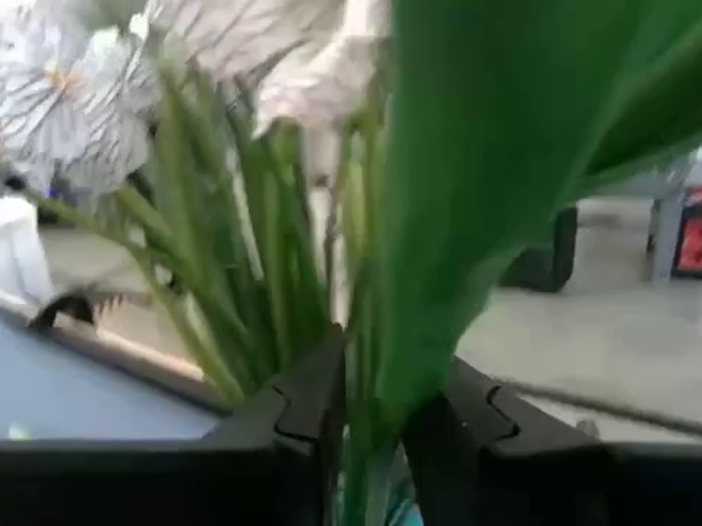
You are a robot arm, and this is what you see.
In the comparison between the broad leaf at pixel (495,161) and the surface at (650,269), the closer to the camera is the broad leaf at pixel (495,161).
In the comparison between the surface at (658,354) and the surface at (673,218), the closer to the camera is the surface at (658,354).
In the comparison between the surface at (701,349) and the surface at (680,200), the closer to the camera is the surface at (701,349).
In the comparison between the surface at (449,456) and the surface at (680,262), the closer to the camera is the surface at (449,456).
